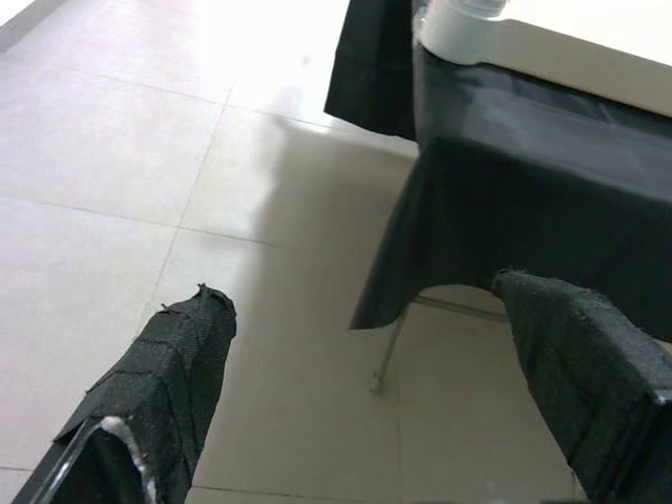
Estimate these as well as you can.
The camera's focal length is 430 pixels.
sensor-to-surface at (x=628, y=357) distance	6.5 centimeters
closer one (the surface at (x=59, y=374), the surface at (x=145, y=291))	the surface at (x=59, y=374)
the surface at (x=404, y=436) depth	82.0 centimeters
estimated 3D distance, the surface at (x=537, y=292) to the surface at (x=59, y=374)	87.0 centimeters
distance camera to the surface at (x=597, y=411)	6.9 centimeters
lens-to-surface at (x=469, y=88) distance	33.5 centimeters
estimated depth of the surface at (x=537, y=292)	8.7 centimeters
point-to-point distance the surface at (x=597, y=411)–the surface at (x=469, y=88)	31.5 centimeters
